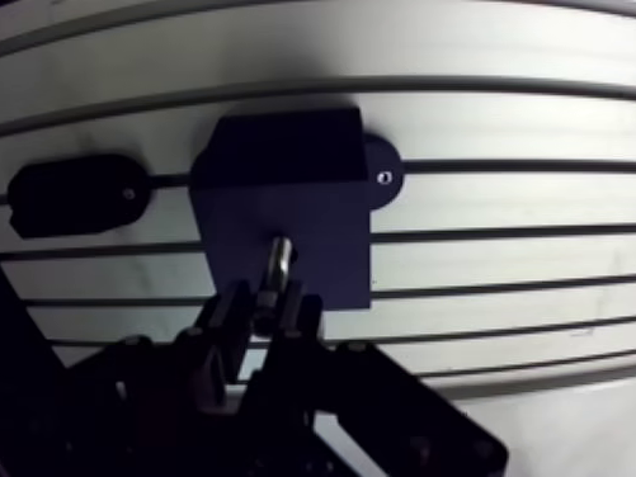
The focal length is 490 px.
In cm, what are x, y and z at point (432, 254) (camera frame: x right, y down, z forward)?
(7.3, 1.0, 30.5)

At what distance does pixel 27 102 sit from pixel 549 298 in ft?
1.229

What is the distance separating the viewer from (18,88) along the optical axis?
0.234 meters

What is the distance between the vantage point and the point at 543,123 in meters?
0.242

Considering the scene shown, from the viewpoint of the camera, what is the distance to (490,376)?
39.3 centimetres

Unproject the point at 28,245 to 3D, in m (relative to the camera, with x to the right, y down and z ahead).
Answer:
(-0.212, 0.004, 0.310)

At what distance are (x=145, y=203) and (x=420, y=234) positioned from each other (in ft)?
0.555

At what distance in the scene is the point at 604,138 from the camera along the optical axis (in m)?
0.245

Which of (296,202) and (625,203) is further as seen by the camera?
(625,203)

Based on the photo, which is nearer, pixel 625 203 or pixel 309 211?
pixel 309 211

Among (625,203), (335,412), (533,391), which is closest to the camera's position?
(335,412)

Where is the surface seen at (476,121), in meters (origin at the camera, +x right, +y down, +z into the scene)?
(0.084, -0.063, 0.245)

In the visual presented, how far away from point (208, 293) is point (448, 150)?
7.33 inches

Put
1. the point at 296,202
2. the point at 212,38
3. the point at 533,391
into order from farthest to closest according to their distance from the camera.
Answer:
1. the point at 533,391
2. the point at 212,38
3. the point at 296,202

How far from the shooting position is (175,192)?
0.919ft

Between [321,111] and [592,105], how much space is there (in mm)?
151

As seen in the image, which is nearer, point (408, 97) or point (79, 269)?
point (408, 97)

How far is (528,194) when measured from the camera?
10.78 inches

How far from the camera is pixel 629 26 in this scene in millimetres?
200

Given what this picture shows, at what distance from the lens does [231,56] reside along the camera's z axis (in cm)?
22.7

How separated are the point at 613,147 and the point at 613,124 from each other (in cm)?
1.6

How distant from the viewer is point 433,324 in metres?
0.347

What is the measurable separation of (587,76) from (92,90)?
0.878 ft
